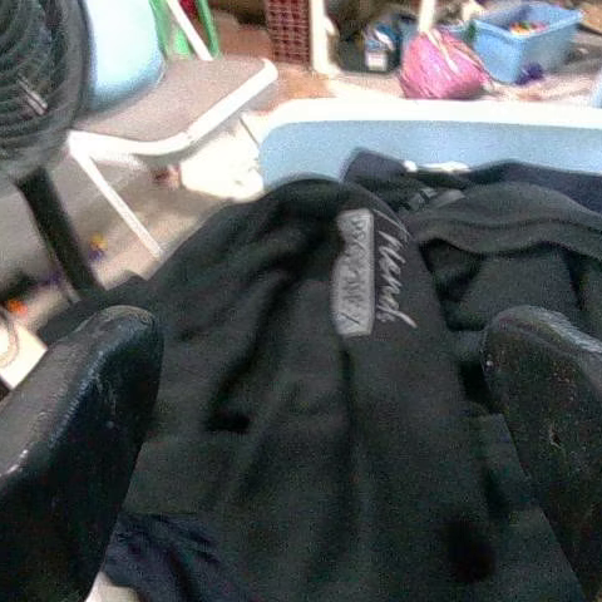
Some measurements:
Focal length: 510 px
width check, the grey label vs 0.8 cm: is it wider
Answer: Yep
